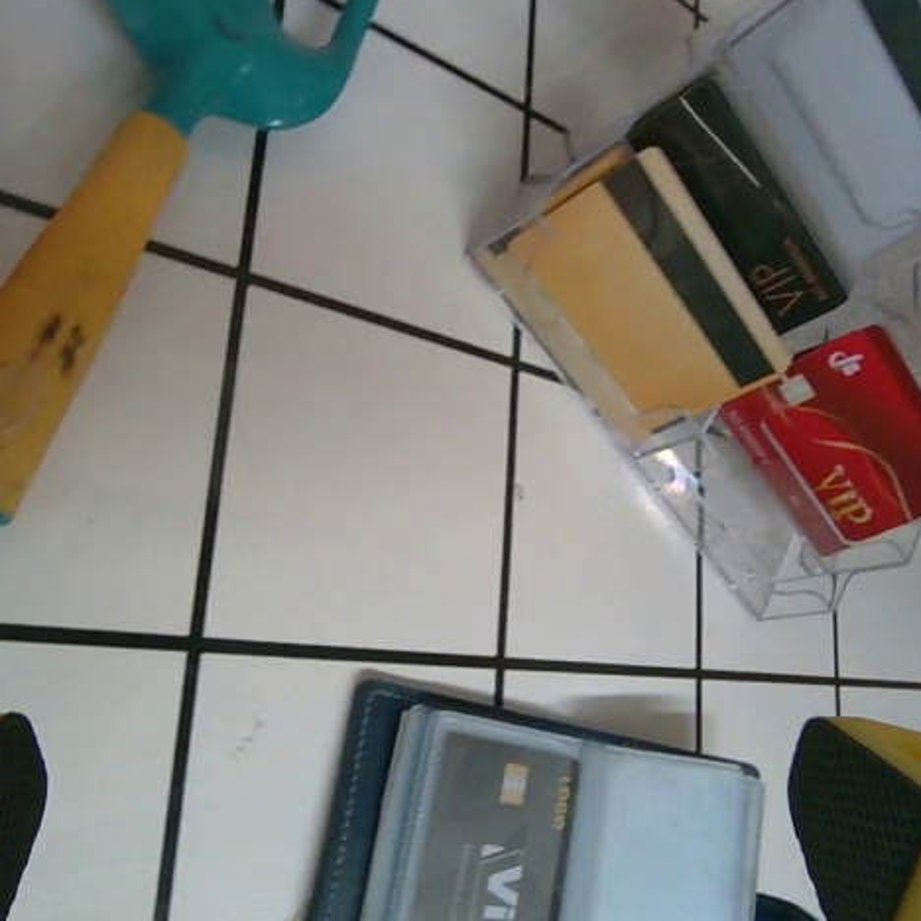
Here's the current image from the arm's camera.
If you ran a tape measure from the lens to each object, which of the teal toy rake at <75, 309> or the tan credit card at <636, 288> would give the larger reading? the tan credit card
Two claims: the dark card at <494, 843> is to the left of the black card at <748, 213>, or the dark card at <494, 843> is to the right of the black card at <748, 213>, from the camera's view. Which direction appears in the false claim: right or left? right
Looking from the camera, where would a wedge on the teal toy rake at <75, 309> stop it from drifting sideways into the black card at <748, 213>, right or left? right
A point further along the ray from the red credit card at <853, 465> past the dark card at <494, 843> lies on which side of the dark card at <494, 843>, left or right? left
If the robot clears objects from left to right in the image, which does it pick first, the red credit card at <853, 465> or the teal toy rake at <75, 309>? the teal toy rake
Measuring x from the photo's centre, increasing to the right, is the tan credit card at <636, 288>'s horizontal error negative or positive? positive
